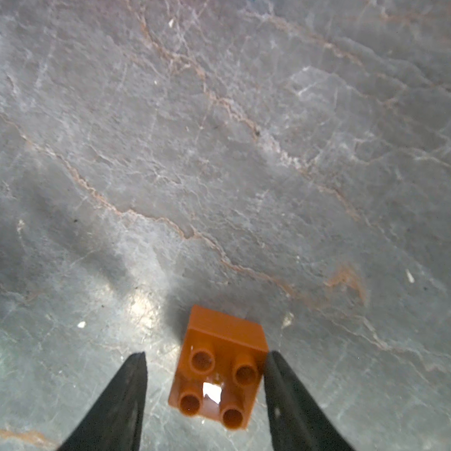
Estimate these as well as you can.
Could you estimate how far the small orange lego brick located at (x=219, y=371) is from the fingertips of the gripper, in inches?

0.2 in

